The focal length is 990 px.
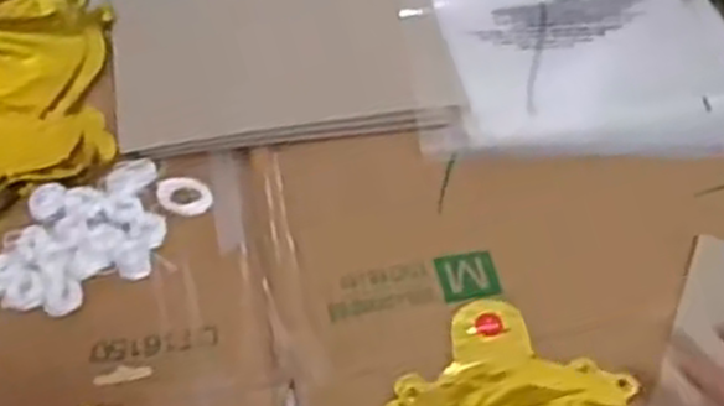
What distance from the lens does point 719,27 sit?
69.3 centimetres

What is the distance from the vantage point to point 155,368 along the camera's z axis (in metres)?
0.53

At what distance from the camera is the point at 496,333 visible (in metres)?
0.54

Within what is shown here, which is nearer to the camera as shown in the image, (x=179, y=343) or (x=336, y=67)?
(x=179, y=343)

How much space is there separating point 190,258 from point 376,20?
29.2 cm

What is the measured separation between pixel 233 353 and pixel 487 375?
134mm

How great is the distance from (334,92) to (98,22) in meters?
0.19

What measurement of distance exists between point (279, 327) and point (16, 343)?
0.13 metres

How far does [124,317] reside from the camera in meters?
0.55

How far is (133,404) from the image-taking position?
20.42 inches

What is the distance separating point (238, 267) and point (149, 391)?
0.283 feet

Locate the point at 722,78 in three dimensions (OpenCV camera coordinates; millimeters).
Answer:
(248, -86, 656)

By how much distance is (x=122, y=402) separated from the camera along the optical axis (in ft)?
1.70

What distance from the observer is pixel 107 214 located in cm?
59.2

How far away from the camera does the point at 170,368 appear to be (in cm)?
53.2

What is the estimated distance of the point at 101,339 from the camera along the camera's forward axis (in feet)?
1.78

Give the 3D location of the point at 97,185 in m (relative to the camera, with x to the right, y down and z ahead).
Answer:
(-0.153, -0.011, 0.608)

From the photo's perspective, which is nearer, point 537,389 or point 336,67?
point 537,389

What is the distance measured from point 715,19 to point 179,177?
395mm

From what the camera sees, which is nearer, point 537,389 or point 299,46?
point 537,389

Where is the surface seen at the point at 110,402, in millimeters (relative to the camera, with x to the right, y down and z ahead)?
(-124, 100, 519)
